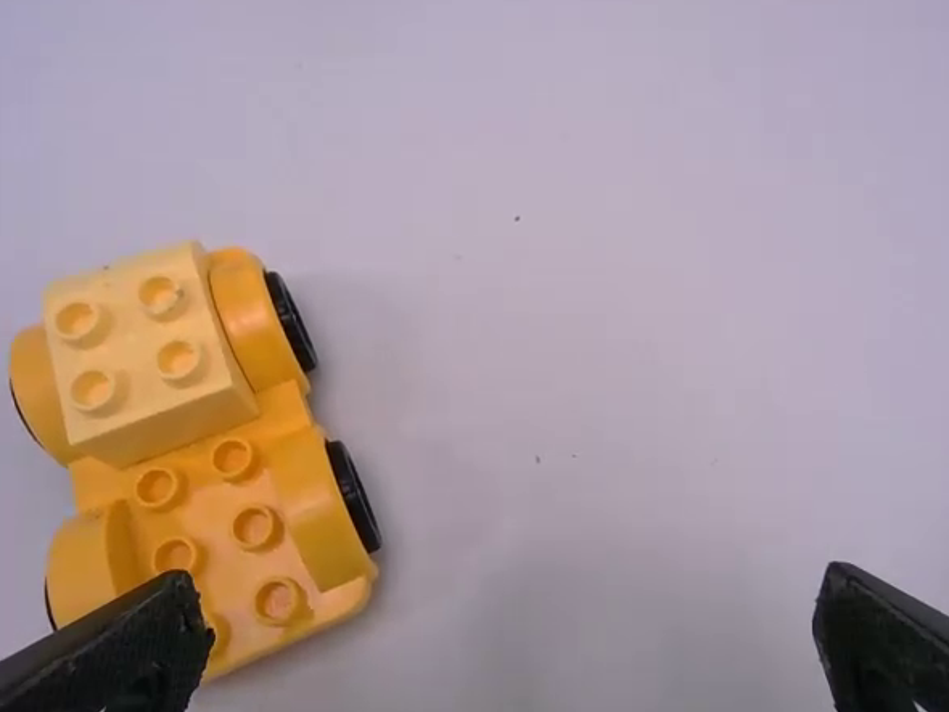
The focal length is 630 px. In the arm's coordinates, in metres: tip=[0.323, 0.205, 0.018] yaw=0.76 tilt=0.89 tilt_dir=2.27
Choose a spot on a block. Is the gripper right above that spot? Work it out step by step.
Block: at (152, 381)
Where the gripper would land: (492, 625)
Offset right in the picture ≈ -0.069 m
Offset up in the picture ≈ 0.044 m
Picture right, in the arm's axes = (cos(yaw), sin(yaw)) = (cos(0.76), sin(0.76)) = (0.725, 0.689)
Picture up, in the arm's axes = (-sin(yaw), cos(yaw)) = (-0.689, 0.725)
Move = offset right × picture right + offset up × picture up = -0.069 × (0.725, 0.689) + 0.044 × (-0.689, 0.725) = (-0.080, -0.016) m
New position = tip + move = (0.323, 0.205) + (-0.080, -0.016) = (0.243, 0.189) m
Distance to move = √((-0.080)² + (-0.016)²) = 0.082 m
Lined up (within 0.02 m)? 0.082 ≥ 0.02, so no
